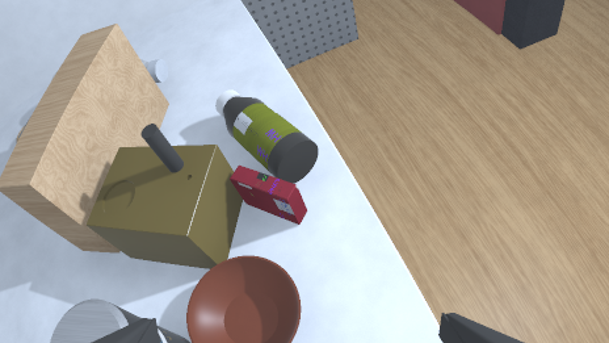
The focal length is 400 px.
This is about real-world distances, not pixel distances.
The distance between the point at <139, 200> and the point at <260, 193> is 4.0in.
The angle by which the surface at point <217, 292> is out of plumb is 48°.
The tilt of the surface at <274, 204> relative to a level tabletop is 90°.
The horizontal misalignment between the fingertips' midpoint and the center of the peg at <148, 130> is 8.0in.
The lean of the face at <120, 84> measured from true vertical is 0°.
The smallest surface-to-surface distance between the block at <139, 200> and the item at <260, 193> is 0.2in.
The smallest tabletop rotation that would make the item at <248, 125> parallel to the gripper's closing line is 51°.
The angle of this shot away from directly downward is 36°.
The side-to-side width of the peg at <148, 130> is 0.5in.
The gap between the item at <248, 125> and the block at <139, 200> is 1.0in.
